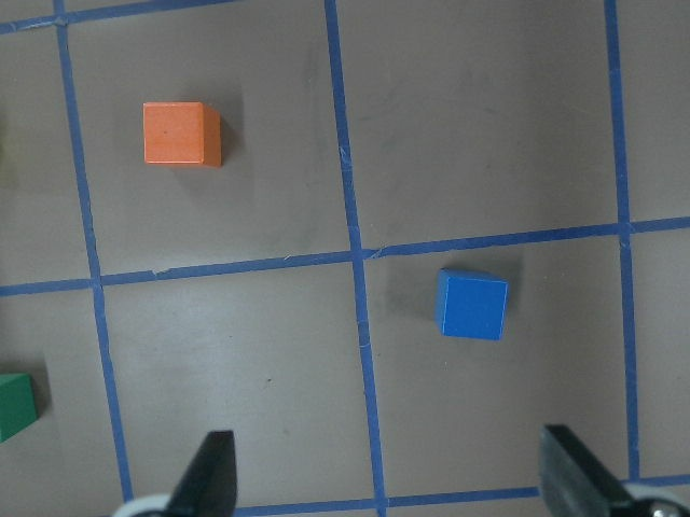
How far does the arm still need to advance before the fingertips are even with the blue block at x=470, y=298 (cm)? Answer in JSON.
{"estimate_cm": 24.2}
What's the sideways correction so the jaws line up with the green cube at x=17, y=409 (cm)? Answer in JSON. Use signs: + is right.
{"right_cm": -31.7}
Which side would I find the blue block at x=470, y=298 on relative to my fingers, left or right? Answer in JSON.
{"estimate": "right"}
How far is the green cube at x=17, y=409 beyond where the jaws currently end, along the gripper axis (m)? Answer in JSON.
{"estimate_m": 0.288}
